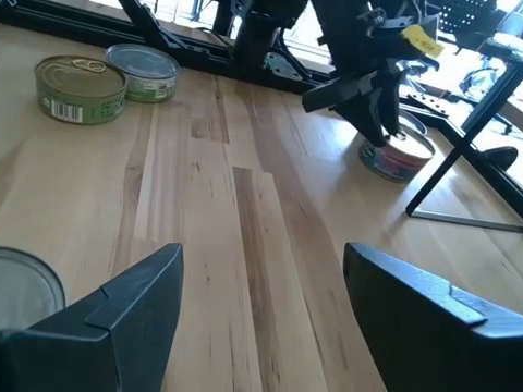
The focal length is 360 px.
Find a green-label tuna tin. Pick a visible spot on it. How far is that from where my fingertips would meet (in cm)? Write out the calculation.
Where the fingertips would meet: pixel (271, 257), depth ≈ 10.9 cm
Green-label tuna tin: pixel (82, 86), depth ≈ 34.2 cm
Ahead = object depth − fingertip depth = 34.2 − 10.9 = 23.3 cm
Right of the fingertips ≈ -16.0 cm
Down from the fingertips ≈ -12.6 cm
Total distance = √(ahead² + right² + down²) = √(23.3² + (-16.0)² + (-12.6)²) = 30.9 cm
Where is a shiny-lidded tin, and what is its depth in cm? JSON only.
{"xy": [397, 161], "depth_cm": 42.5}
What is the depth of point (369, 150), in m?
0.44
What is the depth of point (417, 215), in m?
0.40
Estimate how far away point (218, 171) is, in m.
0.36
